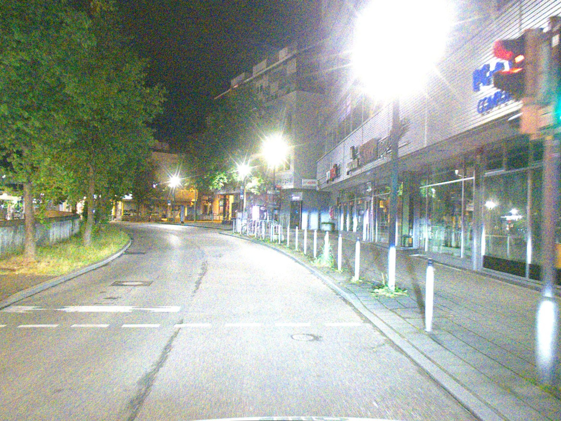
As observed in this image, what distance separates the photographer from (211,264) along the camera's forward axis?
56.7 feet

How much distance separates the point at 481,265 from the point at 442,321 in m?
7.77

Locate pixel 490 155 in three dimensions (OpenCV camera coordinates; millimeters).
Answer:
(5396, -1349, 14590)

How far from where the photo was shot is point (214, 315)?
8579 millimetres

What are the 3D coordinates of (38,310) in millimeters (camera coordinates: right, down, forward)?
(-3860, 1520, 8997)

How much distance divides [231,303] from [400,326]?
3245mm

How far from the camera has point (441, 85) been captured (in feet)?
46.3

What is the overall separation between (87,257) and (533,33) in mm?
15655

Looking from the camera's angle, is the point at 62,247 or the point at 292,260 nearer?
the point at 292,260

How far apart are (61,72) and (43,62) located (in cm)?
54

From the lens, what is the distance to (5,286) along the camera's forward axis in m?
10.9

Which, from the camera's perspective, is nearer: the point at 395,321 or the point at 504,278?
the point at 395,321

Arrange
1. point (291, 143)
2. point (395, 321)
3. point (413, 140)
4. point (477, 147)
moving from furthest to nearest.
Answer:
point (291, 143) → point (413, 140) → point (477, 147) → point (395, 321)

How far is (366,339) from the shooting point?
277 inches

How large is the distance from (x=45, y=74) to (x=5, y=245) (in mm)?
5862

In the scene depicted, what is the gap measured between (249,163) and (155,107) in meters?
24.3

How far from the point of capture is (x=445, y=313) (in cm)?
854

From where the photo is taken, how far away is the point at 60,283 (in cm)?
1199

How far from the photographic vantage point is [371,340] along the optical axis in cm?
702

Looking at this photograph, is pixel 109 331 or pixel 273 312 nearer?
pixel 109 331

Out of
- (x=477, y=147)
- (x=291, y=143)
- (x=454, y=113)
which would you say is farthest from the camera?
(x=291, y=143)

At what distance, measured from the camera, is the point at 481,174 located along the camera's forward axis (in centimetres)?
1511

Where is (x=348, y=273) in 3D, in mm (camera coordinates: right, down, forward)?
(1646, 1449, 13692)
